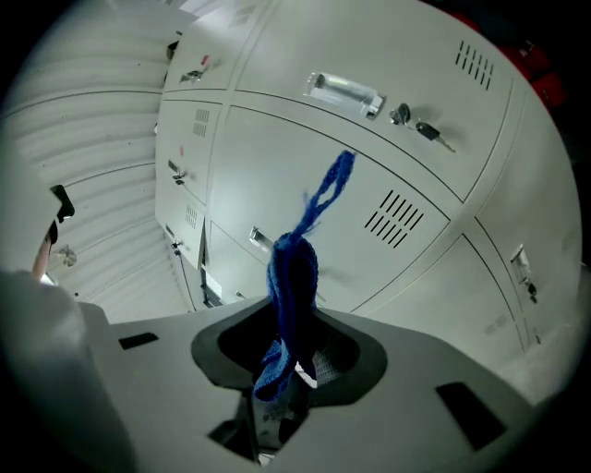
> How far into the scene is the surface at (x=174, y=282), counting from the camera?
Maybe 202cm.
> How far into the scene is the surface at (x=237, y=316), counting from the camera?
Maybe 7cm.
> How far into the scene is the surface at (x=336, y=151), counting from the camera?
Maybe 18cm.
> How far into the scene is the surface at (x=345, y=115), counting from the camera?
Maybe 15cm.
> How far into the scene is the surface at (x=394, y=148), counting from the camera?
Maybe 14cm.
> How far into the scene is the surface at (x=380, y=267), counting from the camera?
Maybe 22cm.
